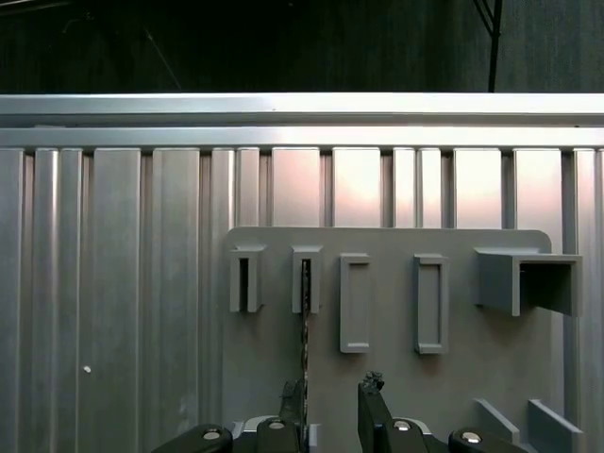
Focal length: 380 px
Question: Tell me the distance from the camera to the slotted grey block @ (307, 277). (in cm)
Answer: 21.8

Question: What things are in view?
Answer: Grey plate with holders, ribbed metal surface, black gripper fingers, thin dark strip

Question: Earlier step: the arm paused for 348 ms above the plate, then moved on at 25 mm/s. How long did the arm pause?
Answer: The arm paused for 348 ms.

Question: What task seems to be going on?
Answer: The robot seems to be putting a thin strip into a slot on the plate or taking it out.

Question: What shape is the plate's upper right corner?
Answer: The plate's upper right corner is rounded.

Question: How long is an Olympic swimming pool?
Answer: 50 metres

Question: Give an estimate of the distance between the grey fixture plate @ (472, 378) and the slotted grey block @ (307, 277). (in cm)
Answer: 12.6

